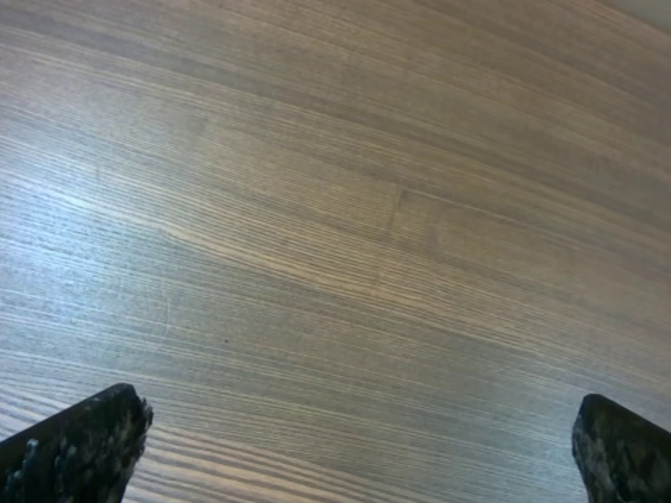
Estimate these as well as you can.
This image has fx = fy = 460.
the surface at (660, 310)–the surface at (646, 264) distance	4 centimetres
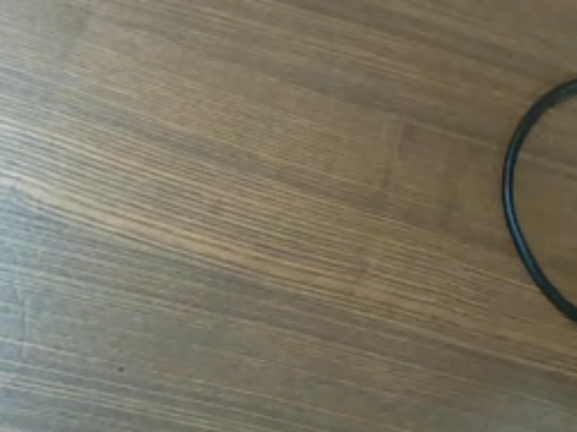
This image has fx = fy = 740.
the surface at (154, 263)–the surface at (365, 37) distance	16 centimetres
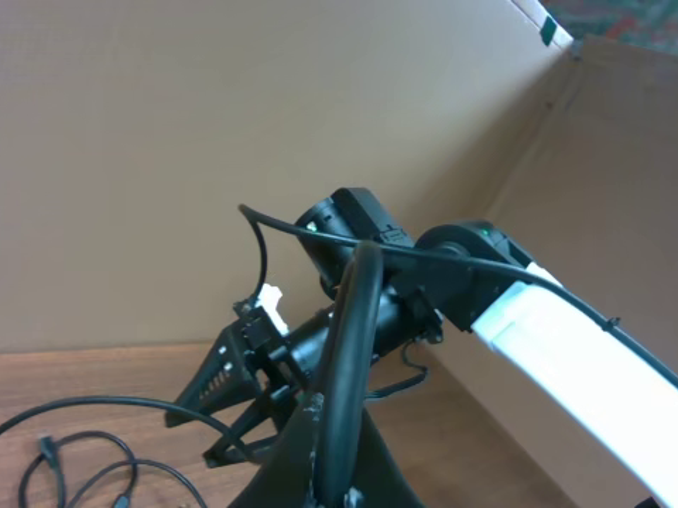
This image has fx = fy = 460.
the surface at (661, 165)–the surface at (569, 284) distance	27 centimetres
